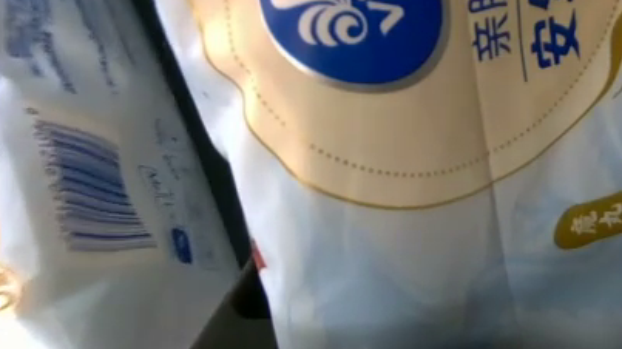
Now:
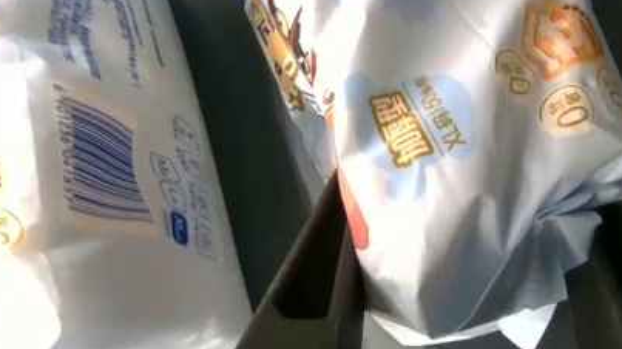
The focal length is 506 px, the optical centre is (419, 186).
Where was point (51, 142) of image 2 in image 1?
[36, 177]
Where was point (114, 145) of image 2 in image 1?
[102, 167]
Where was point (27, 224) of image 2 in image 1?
[26, 278]
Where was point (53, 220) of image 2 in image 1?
[55, 266]
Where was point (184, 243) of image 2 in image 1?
[188, 261]
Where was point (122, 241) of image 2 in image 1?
[129, 275]
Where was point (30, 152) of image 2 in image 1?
[15, 192]
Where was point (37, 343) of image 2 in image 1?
out of view
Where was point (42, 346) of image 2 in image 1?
out of view
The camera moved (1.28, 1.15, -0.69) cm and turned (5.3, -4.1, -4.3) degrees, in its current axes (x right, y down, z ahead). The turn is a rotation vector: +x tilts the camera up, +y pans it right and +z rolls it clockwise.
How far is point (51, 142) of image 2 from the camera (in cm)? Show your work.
Same point in image 1: (36, 177)
Lens distortion: small
Corrected for the turn = (36, 177) rotated by (-5.3, 4.1, 4.3) degrees = (90, 197)
Parallax in y = 197 − 142 = 55 px
Pixels from centre = 197 − 186 = 11 px
Depth = (focal length × move down − pixels from centre × move ahead) ÷ parallax = (506 × 1.15 − 11 × (-0.69)) ÷ 55 = (581.9 − (-7.59)) ÷ 55 = 589.49 ÷ 55 = 10.7 cm
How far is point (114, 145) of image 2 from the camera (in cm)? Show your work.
Same point in image 1: (102, 167)
Lens distortion: small
Corrected for the turn = (102, 167) rotated by (-5.3, 4.1, 4.3) degrees = (151, 192)
Parallax in y = 192 − 145 = 47 px
Pixels from centre = 192 − 186 = 6 px
Depth = (focal length × move down − pixels from centre × move ahead) ÷ parallax = (506 × 1.15 − 6 × (-0.69)) ÷ 47 = (581.9 − (-4.14)) ÷ 47 = 586.04 ÷ 47 = 12.5 cm
